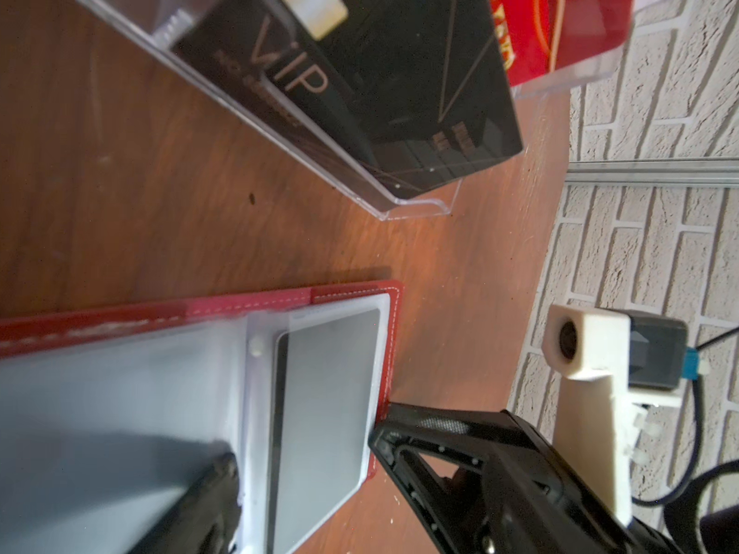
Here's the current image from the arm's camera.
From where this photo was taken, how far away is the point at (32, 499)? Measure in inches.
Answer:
2.3 inches
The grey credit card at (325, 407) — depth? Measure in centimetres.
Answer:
12.4 centimetres
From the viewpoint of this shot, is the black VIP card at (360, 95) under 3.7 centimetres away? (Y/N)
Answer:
N
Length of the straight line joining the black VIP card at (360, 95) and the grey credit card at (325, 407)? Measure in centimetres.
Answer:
10.4 centimetres
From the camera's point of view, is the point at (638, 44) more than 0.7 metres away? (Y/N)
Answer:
N
